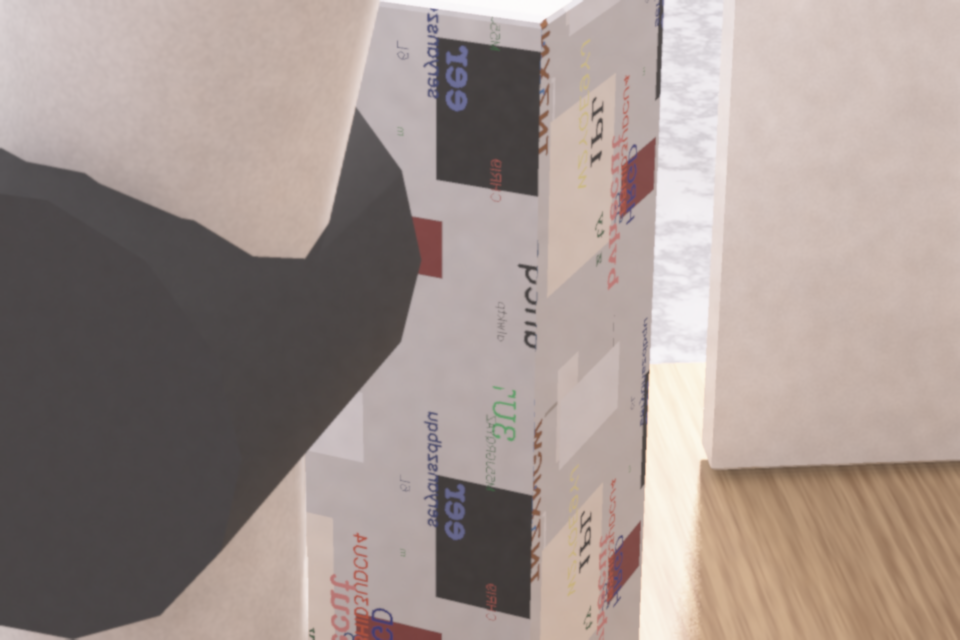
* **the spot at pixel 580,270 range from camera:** 0.457 m.
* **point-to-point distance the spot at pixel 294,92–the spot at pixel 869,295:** 0.332 m.
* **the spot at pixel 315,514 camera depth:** 0.478 m.
